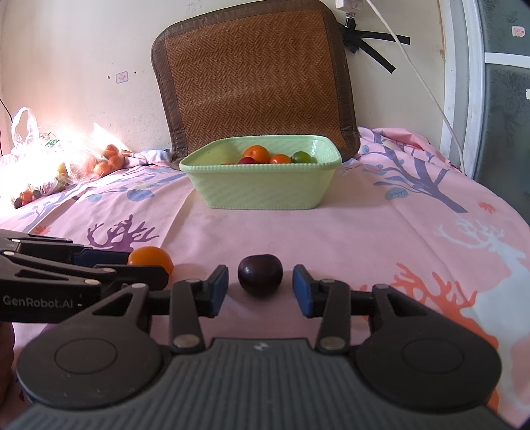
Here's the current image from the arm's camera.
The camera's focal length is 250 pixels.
**Question:** For my lab report, what is the width of the dark plum (centimetres)?
**Answer:** 2.9 cm

**Question:** Please report the distance between the lens and the dark plum. [centimetres]
**Answer:** 14.9 cm

